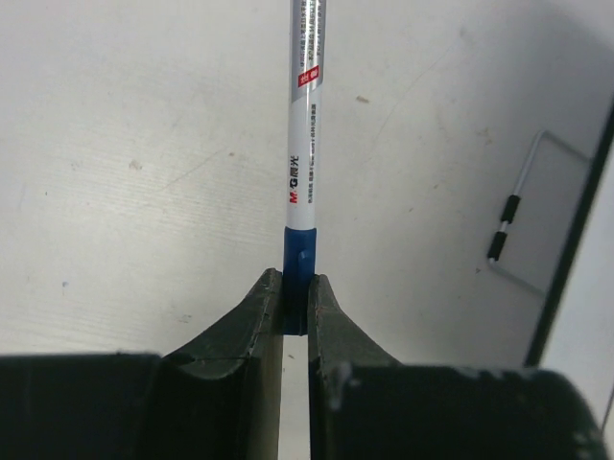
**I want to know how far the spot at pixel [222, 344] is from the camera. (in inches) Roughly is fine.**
It's about 3 inches away.

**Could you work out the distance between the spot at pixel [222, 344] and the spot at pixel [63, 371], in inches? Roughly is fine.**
approx 2 inches

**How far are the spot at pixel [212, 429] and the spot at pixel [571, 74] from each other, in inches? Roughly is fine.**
My estimate is 20 inches.

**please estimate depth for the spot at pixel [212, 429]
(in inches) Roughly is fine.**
2 inches.

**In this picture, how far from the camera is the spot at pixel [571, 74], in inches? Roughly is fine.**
I'd say 17 inches.

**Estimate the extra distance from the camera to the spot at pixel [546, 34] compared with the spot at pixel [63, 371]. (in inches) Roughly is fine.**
The spot at pixel [546, 34] is 15 inches farther back.

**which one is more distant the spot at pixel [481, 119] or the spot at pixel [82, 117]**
I think the spot at pixel [481, 119].

